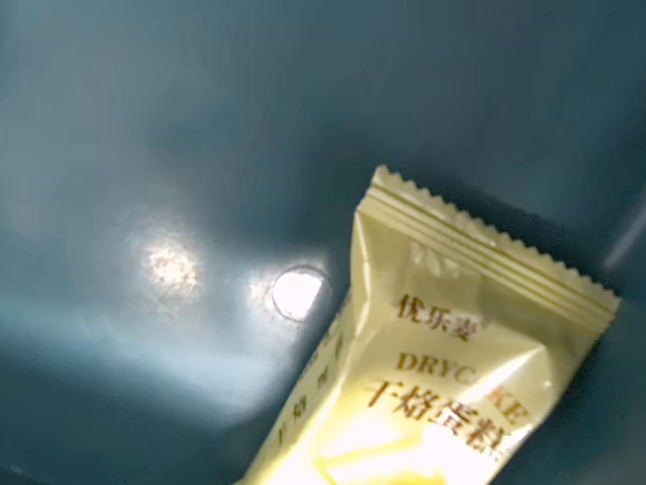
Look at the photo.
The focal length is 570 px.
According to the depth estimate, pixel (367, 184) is 10.9 cm from the camera.
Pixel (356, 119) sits 10.5 cm from the camera.
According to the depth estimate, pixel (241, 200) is 11.0 cm from the camera.
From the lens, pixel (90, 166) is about 10.6 cm away.
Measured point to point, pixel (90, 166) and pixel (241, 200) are 2.8 cm apart.
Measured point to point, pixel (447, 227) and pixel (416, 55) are 2.9 cm apart.
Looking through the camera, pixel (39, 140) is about 10.4 cm away.
